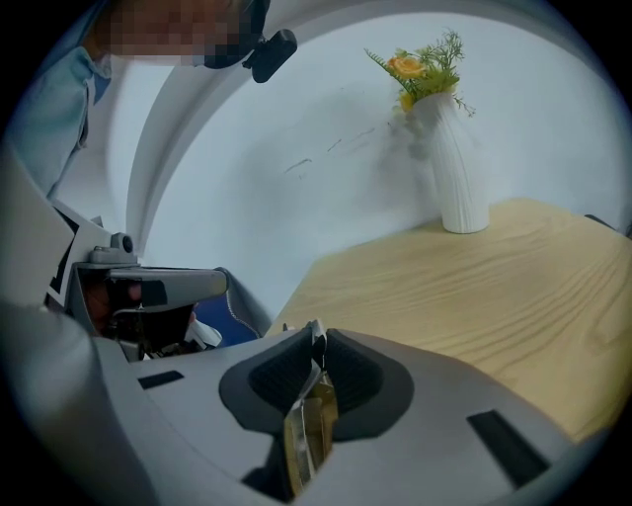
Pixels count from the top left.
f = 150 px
I'd like the distance from the camera to pixel (440,323). Give it in inches.
Answer: Around 4.5 inches.
pixel (198,214) or pixel (204,293) nearer to camera
Answer: Going with pixel (204,293).
Depth estimate for pixel (235,307), please. Give it in inches.
Answer: Close to 22.3 inches.
How far is pixel (247,278) from where the picture was taken in inches?
Answer: The camera is 24.1 inches from pixel (247,278).
How much distance separates the camera from pixel (360,118) in inches?
Answer: About 10.8 inches.
Find the distance between pixel (378,257) and the camera. Give it in inches.
Answer: Roughly 11.4 inches.
